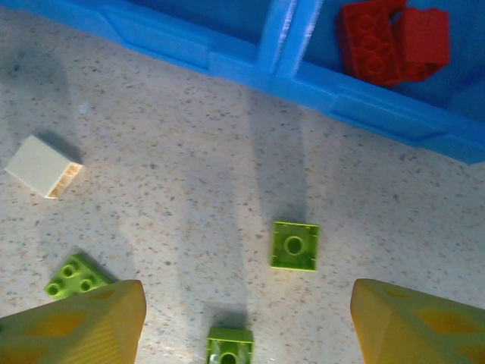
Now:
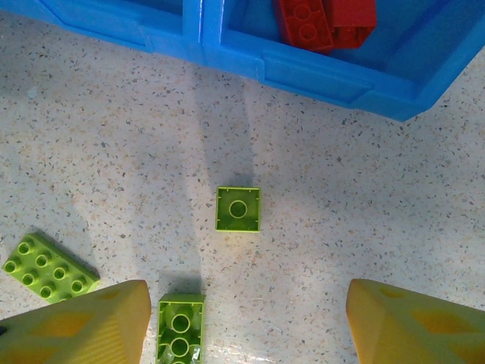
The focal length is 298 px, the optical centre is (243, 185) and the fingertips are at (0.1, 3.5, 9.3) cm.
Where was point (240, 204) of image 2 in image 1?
[297, 240]
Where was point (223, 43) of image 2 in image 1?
[297, 75]
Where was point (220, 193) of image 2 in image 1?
[277, 228]
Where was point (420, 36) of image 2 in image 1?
out of view
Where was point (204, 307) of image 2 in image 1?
[251, 345]
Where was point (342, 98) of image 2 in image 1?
[408, 136]
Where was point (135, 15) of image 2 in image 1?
[206, 40]
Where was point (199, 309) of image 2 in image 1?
[248, 349]
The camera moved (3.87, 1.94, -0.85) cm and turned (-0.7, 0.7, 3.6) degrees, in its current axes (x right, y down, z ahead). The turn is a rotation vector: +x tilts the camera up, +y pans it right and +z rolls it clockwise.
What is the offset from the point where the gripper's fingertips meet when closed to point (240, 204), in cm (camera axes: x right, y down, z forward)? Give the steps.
Same point in image 1: (297, 240)
Lens distortion: small
Without the rotation = (297, 240) rotated by (0.7, -0.7, -3.6) degrees = (296, 233)
Disparity in x = 296 − 240 = 56 px
Pixels from centre = 296 − 243 = 53 px
Depth = (focal length × move right − pixels from centre × move ahead) / disparity = (298 × 3.87 − 53 × (-0.85)) / 56 = (1153.26 − (-45.05)) / 56 = 1198.31 / 56 = 21.4 cm
Right of the camera = (x − centre x) × depth / focal length = (240 − 243) × 21.4 / 298 = -0.2 cm
Down from the camera = (y − centre y) × depth / focal length = (204 − 185) × 21.4 / 298 = 1.4 cm
Offset = (right, down, depth) − fingertips = (-0.2, 1.4, 21.4) − (0.1, 3.5, 9.3) = (-0.3, -2.1, 12.1) cm
Would closing now pinch that exact spot? no
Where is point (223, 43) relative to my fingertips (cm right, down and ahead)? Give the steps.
Same point in image 1: (297, 75)
Lens distortion: small
Without the rotation = (297, 75) rotated by (0.7, -0.7, -3.6) degrees = (286, 68)
Disparity in x = 286 − 223 = 63 px
Pixels from centre = 286 − 243 = 43 px
Depth = (focal length × move right − pixels from centre × move ahead) / disparity = (298 × 3.87 − 43 × (-0.85)) / 63 = (1153.26 − (-36.55)) / 63 = 1189.81 / 63 = 18.9 cm
Right of the camera = (x − centre x) × depth / focal length = (223 − 243) × 18.9 / 298 = -1.3 cm
Down from the camera = (y − centre y) × depth / focal length = (43 − 185) × 18.9 / 298 = -9.0 cm
Offset = (right, down, depth) − fingertips = (-1.3, -9.0, 18.9) − (0.1, 3.5, 9.3) = (-1.4, -12.5, 9.6) cm
Would closing now pinch that exact spot? no
